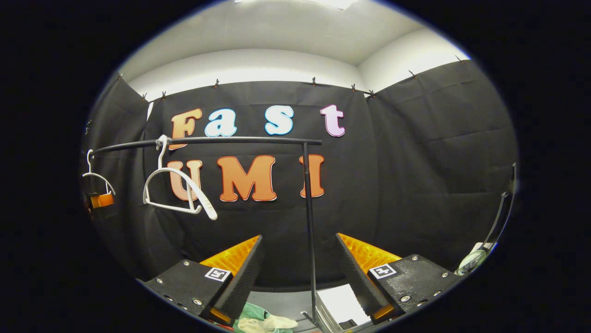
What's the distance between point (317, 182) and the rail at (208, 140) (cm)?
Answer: 79.8 centimeters
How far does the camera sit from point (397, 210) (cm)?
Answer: 89.3 centimeters
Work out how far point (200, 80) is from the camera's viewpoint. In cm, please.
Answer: 87.6 centimeters
